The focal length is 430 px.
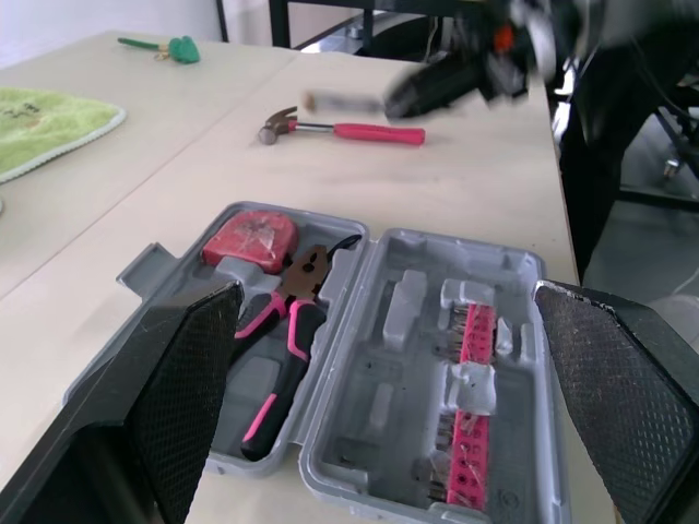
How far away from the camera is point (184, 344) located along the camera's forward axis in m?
0.07

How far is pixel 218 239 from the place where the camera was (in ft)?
1.03

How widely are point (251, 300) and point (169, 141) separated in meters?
0.29

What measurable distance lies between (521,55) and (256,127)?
312 millimetres

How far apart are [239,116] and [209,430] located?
50.3 cm

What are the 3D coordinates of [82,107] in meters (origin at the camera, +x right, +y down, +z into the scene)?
(-0.320, -0.181, 0.512)

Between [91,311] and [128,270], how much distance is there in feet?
0.16

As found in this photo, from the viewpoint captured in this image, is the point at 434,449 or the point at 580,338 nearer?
the point at 580,338

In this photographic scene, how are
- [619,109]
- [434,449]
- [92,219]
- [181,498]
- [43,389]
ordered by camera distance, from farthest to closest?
[619,109]
[92,219]
[43,389]
[434,449]
[181,498]

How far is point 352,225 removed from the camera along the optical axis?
331 mm

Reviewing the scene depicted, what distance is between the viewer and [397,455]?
8.48 inches

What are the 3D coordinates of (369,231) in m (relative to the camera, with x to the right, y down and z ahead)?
(0.015, -0.020, 0.326)

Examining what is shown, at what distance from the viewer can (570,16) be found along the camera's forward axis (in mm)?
267

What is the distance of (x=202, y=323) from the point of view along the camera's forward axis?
0.256ft

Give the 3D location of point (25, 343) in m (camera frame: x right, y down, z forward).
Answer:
(-0.202, 0.053, 0.266)

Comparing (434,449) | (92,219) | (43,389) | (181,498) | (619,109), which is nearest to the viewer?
(181,498)

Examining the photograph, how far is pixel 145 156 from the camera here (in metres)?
0.45

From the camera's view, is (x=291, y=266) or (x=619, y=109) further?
(x=619, y=109)

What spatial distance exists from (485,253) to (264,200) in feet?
0.65

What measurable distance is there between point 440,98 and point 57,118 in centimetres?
43.3

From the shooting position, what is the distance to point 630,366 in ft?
0.22

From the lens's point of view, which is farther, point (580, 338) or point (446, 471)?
point (446, 471)

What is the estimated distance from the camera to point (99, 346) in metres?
0.27
